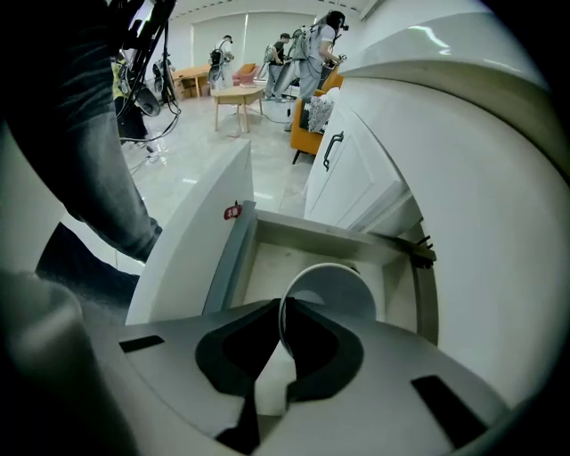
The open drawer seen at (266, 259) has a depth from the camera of 18 cm.
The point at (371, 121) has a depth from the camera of 17 cm.
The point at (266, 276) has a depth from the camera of 17 cm.
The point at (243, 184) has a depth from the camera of 12 cm.
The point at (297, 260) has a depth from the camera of 19 cm.
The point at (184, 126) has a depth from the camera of 148 cm.
